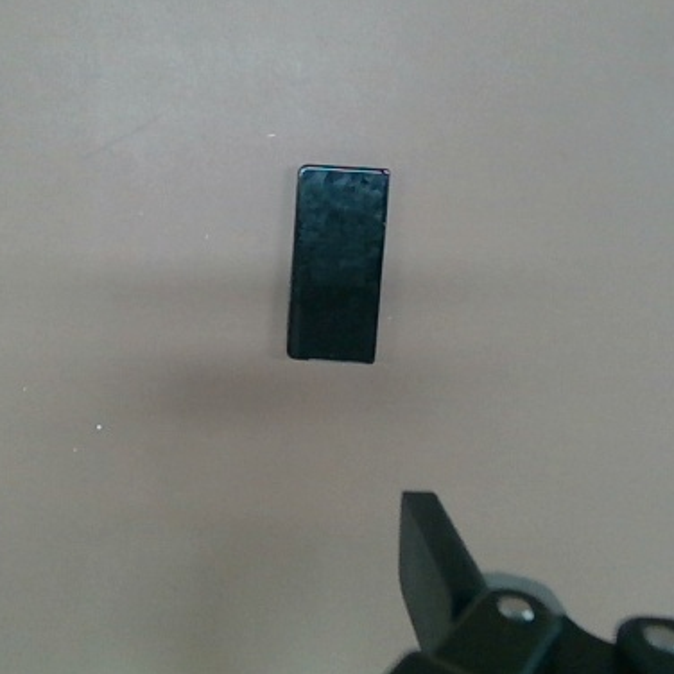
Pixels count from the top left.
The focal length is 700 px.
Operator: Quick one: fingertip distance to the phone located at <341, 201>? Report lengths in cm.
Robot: 41
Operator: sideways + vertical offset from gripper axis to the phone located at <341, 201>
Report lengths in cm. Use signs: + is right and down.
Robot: (9, -6)
